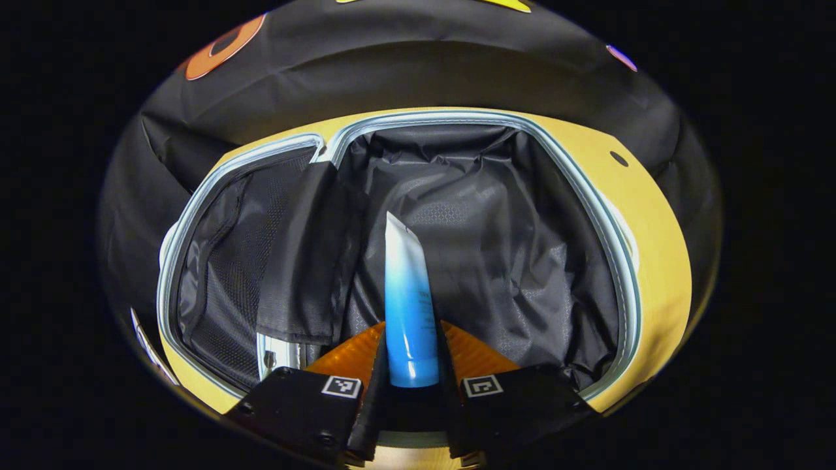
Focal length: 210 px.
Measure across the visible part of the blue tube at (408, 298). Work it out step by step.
Physical size ≈ 3.1 cm
Endpoints: (384, 301), (430, 297)
Size in the image = √((430 - 384)² + (301 - 297)²) = 46 px
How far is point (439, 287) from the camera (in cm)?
15.9
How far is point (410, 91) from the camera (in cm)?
29.4
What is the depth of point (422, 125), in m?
0.196
